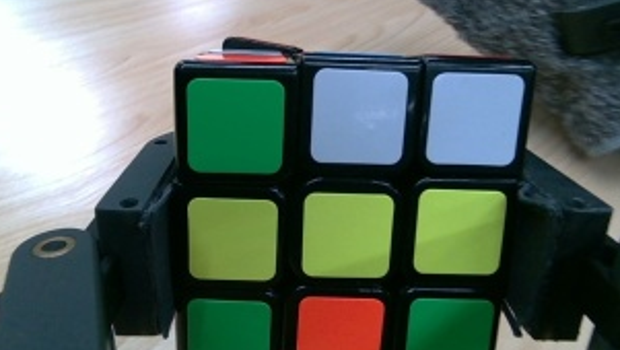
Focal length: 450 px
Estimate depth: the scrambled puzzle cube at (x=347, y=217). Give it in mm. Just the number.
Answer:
83
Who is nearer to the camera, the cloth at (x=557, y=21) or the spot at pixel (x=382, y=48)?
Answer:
cloth at (x=557, y=21)
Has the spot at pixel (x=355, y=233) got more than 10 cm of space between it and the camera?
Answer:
no
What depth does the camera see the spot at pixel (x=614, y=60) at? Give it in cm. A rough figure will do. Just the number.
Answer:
23
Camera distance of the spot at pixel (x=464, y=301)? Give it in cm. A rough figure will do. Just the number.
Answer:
9
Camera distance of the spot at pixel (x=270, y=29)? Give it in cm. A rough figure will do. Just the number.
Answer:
33
